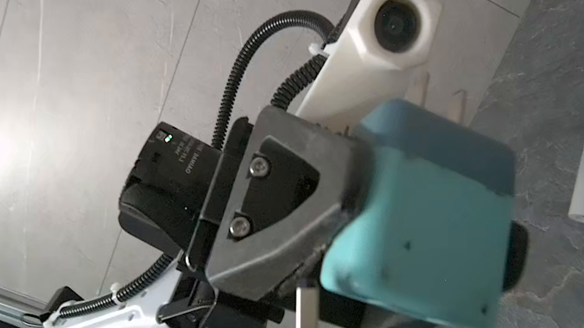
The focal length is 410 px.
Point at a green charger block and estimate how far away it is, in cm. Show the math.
Location: (413, 260)
Opposite edges: (403, 313), (450, 121)
Apparent span = sqrt((450 - 403)^2 + (313 - 121)^2) = 198 px
Real span ≈ 4.4 cm
Depth = focal length * real span / apparent span = 410 * 4.4 / 198 = 9.1 cm
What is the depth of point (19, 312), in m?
0.68
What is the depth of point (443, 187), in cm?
9.4
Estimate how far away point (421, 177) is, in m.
0.09
